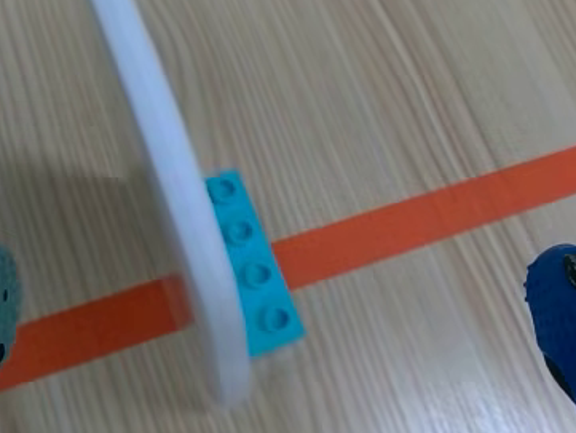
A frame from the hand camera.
farther from viewpoint pixel [43, 398] vs pixel [399, 103]: pixel [399, 103]
pixel [280, 29] distance from viewpoint: 27.0 centimeters
pixel [568, 430] depth estimate: 21.9 centimeters
depth to pixel [506, 64]: 27.3 centimeters
pixel [82, 211] distance from viewpoint: 23.5 centimeters
